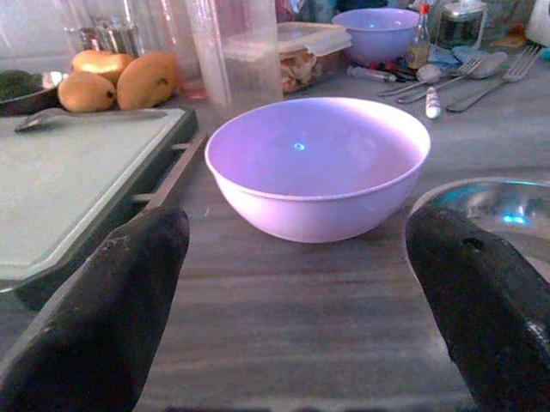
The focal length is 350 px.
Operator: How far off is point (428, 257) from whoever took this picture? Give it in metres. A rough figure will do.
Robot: 0.09m
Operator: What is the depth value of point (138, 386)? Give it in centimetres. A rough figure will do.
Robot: 7cm
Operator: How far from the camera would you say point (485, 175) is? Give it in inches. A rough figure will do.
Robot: 11in
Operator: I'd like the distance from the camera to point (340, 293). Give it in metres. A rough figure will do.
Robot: 0.20m
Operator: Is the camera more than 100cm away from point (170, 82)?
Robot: No
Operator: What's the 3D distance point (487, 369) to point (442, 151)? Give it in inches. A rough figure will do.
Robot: 11in
